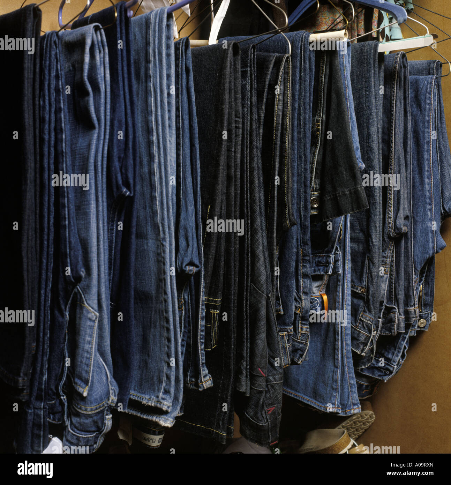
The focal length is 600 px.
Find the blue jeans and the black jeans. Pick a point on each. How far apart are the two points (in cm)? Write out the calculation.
Blue jeans: pixel (84, 248), depth: about 74.9 cm
Black jeans: pixel (217, 243), depth: about 86.9 cm
Gap in the image plane: about 16.4 cm
Depth gap = 86.9 - 74.9 = 12.0 cm
Straight-line distance = sqrt(gap in the image plane^2 + depth gap^2) = sqrt(16.4^2 + 12.0^2) = 20.3 cm
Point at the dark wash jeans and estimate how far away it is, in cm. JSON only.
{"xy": [46, 209], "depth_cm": 75.0}
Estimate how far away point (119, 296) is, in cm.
79.7
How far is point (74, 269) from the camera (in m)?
0.740
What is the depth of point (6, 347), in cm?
74.7
